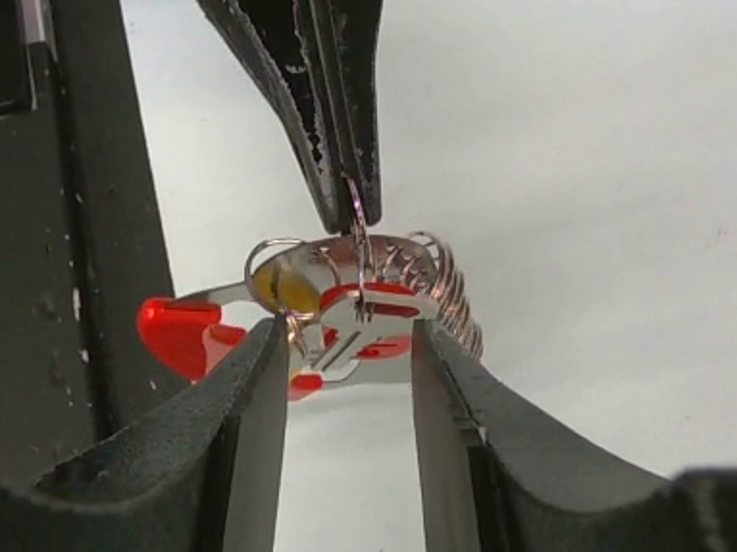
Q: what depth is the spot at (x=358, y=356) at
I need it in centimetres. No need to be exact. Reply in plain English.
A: Somewhere near 19 cm.
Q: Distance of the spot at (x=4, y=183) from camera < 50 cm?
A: Yes
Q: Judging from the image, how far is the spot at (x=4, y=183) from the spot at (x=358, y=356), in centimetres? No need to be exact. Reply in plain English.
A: Close to 24 cm.
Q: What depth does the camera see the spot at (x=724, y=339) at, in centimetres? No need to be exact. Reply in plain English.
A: About 34 cm.
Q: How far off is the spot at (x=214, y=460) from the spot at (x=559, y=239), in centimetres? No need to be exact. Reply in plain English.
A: About 29 cm, straight-line.
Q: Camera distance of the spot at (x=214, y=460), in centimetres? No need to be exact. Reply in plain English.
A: 8 cm from the camera.
